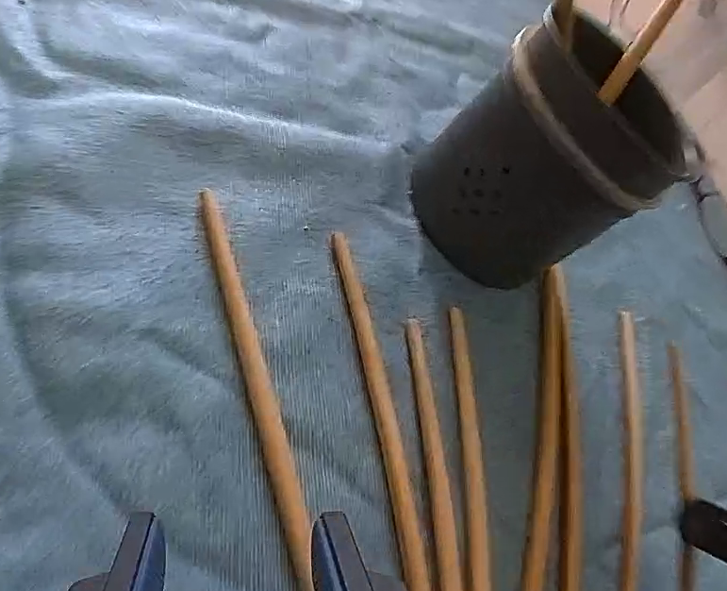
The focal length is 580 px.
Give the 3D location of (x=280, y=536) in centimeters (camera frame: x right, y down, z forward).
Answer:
(-2.3, 7.0, 15.7)

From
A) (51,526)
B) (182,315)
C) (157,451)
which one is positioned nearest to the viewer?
(51,526)

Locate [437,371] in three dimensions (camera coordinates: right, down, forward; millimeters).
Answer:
(28, 27, 213)

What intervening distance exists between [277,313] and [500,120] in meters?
0.106

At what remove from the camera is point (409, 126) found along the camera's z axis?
0.275m

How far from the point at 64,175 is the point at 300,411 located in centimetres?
11.3

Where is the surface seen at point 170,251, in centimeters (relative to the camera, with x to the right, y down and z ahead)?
(-6.3, -1.5, 18.3)

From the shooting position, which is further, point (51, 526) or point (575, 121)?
point (575, 121)

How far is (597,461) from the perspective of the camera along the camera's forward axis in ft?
0.781

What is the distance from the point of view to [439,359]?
0.217 metres

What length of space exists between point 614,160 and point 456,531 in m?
0.135

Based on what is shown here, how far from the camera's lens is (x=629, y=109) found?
0.735ft

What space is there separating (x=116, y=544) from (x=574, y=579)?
0.169m

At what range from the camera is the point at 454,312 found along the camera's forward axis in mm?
228

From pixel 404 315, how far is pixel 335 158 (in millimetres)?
73

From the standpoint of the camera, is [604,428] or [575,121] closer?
[575,121]

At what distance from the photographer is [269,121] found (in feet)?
0.763

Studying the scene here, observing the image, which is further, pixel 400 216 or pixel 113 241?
pixel 400 216

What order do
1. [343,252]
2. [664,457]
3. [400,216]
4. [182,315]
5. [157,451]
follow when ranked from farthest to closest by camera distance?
[664,457]
[400,216]
[343,252]
[182,315]
[157,451]

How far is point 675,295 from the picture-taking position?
34.3 cm

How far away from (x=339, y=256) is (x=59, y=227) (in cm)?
9.9

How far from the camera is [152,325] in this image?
168 millimetres

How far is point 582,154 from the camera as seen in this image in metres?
0.182
